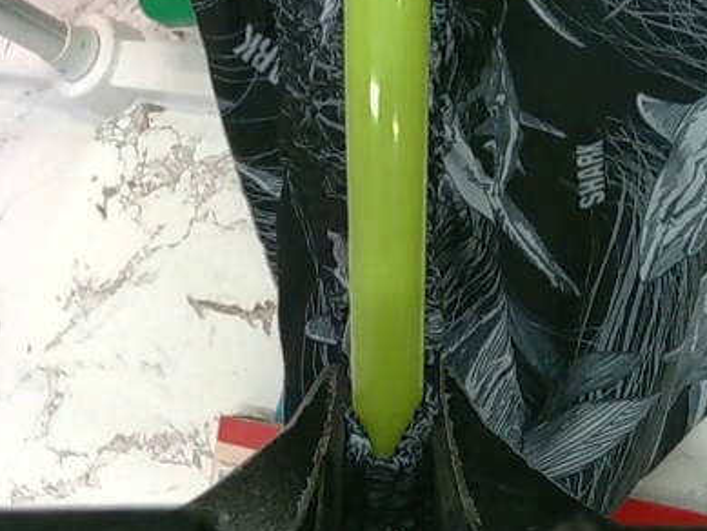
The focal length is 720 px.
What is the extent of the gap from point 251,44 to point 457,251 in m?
0.072

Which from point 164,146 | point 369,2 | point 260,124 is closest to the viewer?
point 369,2

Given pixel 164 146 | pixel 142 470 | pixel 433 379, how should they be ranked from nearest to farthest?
pixel 433 379, pixel 142 470, pixel 164 146

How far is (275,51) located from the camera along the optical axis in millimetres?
175

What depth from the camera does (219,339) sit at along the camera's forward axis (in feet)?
1.291

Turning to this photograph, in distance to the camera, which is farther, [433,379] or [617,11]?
[617,11]

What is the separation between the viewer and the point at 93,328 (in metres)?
0.446

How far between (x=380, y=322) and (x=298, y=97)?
0.070 metres

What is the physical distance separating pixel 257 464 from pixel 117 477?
35.9cm

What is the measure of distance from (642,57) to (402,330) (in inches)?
6.00

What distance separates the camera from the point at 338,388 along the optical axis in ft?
0.411

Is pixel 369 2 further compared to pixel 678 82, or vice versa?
pixel 678 82

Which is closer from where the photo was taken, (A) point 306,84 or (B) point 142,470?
(A) point 306,84

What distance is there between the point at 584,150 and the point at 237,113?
101 mm

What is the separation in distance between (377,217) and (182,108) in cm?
35.4

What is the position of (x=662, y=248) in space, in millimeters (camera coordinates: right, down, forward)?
(90, -5, 203)

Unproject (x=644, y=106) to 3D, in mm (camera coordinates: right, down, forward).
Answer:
(89, -49, 213)

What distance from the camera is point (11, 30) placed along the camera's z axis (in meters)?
0.410

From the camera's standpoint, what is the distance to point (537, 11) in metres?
0.217

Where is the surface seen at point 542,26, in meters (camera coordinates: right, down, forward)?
(0.058, -0.073, 0.217)

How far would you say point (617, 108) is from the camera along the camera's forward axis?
0.700 feet

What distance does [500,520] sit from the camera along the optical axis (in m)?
0.071

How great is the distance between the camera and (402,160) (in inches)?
4.19
